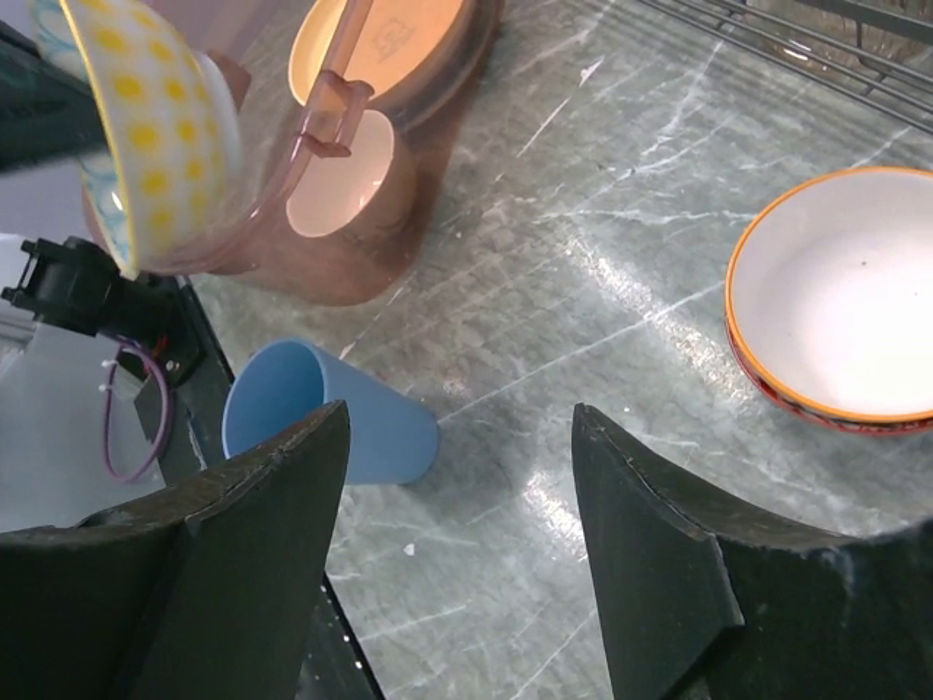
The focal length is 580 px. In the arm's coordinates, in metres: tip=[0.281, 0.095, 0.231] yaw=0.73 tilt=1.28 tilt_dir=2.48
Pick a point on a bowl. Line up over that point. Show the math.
Bowl: at (831, 269)
Going straight down, the gripper lands at: (666, 498)
Offset right in the image ≈ 0.103 m
Offset up in the image ≈ 0.101 m
Image right, in the arm's axes = (cos(yaw), sin(yaw)) = (cos(0.73), sin(0.73)) = (0.745, 0.667)
Image up, in the arm's axes = (-sin(yaw), cos(yaw)) = (-0.667, 0.745)
Move = offset right * image right + offset up * image up = 0.103 * (0.745, 0.667) + 0.101 * (-0.667, 0.745) = (0.009, 0.144) m
Target = tip + move = (0.281, 0.095) + (0.009, 0.144) = (0.290, 0.239) m
Length of the move = sqrt(0.009^2 + 0.144^2) = 0.144 m
Lined up already (within 0.02 m)? 0.144 >= 0.02, so no
